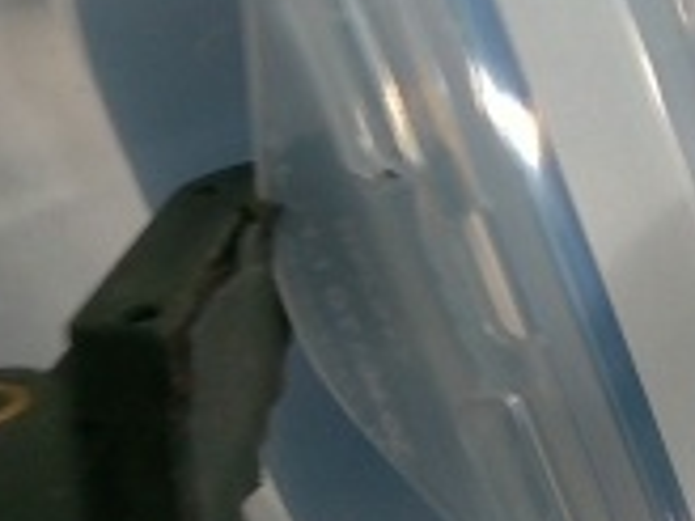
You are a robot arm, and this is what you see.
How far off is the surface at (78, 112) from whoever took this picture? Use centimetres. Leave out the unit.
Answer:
15.0
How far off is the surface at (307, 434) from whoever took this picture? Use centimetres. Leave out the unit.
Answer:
10.7
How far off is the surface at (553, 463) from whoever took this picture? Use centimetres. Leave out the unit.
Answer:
8.1
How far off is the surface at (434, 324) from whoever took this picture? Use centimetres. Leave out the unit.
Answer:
8.2
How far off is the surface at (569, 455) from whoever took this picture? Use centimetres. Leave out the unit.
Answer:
8.0
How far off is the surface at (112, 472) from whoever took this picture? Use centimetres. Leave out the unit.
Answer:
7.5
